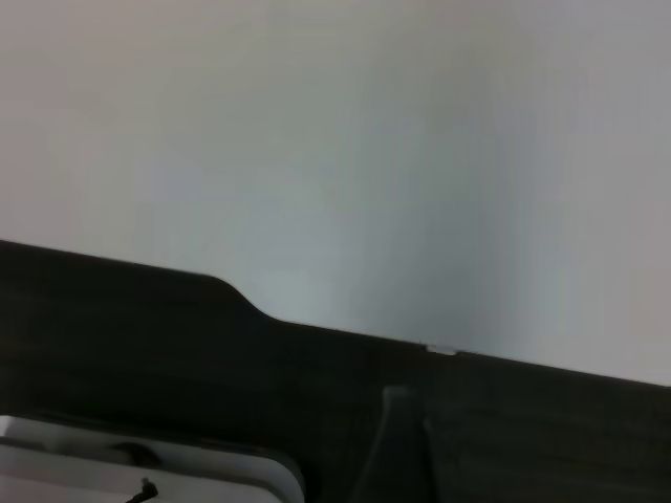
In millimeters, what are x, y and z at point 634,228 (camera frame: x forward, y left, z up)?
(495, -234, 22)

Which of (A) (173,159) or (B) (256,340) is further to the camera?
(B) (256,340)

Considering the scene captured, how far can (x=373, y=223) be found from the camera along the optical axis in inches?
19.34

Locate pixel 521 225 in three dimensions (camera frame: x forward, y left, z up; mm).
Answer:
(493, -148, 24)

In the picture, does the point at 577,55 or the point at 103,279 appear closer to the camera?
the point at 577,55

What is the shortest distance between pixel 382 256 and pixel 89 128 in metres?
0.25

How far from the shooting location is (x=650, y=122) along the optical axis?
0.51 meters

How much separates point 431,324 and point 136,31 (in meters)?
0.32

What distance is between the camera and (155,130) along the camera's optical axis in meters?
0.50

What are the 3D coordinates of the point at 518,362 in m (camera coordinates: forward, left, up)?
(0.484, -0.142, -0.080)

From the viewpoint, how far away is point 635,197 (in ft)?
1.63

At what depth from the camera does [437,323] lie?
1.585ft

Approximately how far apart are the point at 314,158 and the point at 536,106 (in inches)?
7.07

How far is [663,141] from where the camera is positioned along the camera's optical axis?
50.3cm

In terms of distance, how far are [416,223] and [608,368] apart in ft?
0.59

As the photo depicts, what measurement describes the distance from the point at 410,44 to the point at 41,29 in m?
0.29

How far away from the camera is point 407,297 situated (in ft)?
1.59

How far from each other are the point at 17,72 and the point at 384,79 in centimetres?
28.5

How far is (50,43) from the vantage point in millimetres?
502

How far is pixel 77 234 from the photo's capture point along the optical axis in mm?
486
